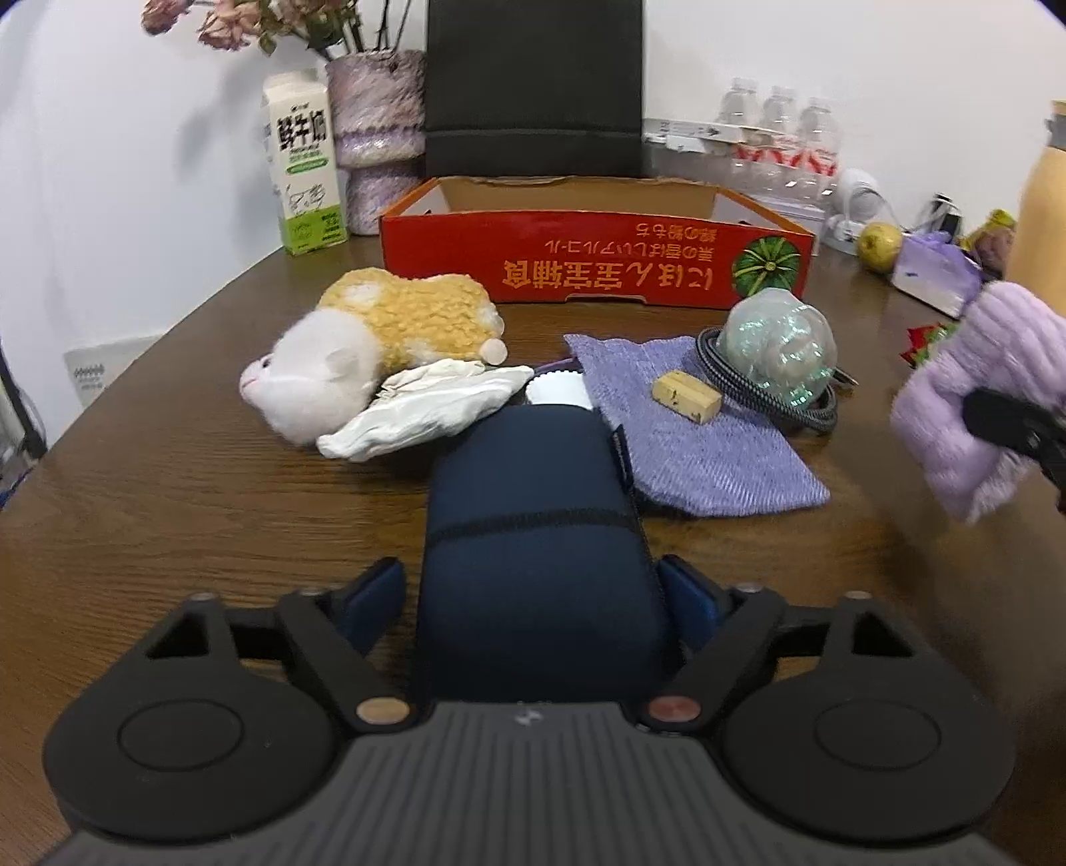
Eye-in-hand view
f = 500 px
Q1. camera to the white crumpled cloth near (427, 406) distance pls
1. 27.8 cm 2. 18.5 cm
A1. 2

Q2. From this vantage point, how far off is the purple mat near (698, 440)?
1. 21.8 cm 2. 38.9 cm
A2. 1

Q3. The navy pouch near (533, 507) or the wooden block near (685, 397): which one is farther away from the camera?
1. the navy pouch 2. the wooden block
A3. 2

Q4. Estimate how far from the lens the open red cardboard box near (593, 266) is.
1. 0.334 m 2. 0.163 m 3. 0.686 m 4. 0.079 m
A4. 1

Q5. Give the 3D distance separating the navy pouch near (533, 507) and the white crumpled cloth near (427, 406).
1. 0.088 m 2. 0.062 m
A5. 2

